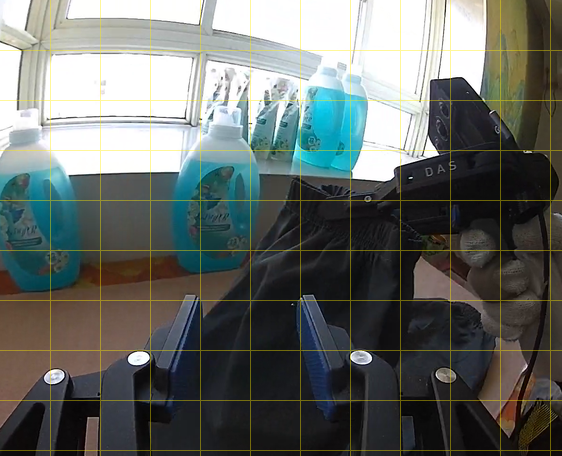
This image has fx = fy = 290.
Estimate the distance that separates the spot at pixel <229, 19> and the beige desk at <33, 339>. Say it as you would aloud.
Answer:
One hundred thirty-six centimetres.
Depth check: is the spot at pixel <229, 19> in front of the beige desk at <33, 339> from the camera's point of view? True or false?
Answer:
False.
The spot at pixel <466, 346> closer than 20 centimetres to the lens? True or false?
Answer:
False.
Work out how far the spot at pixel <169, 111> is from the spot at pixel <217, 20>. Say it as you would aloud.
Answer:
Forty-eight centimetres.
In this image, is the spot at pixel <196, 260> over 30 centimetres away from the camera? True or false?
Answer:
True.
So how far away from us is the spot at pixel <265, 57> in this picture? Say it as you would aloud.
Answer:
One hundred eighteen centimetres.
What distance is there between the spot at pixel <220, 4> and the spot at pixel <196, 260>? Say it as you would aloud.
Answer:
One hundred seventeen centimetres.
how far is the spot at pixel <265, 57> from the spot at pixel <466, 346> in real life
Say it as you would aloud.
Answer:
One hundred thirty-one centimetres.
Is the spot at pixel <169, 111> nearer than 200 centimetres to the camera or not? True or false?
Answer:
True.
